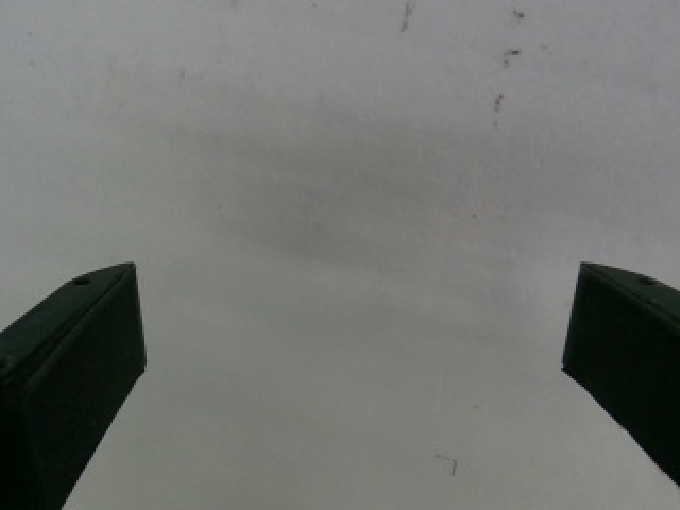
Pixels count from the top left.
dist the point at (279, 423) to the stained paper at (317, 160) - 83 millimeters
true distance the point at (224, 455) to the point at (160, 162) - 97 millimeters
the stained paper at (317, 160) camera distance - 127 millimeters
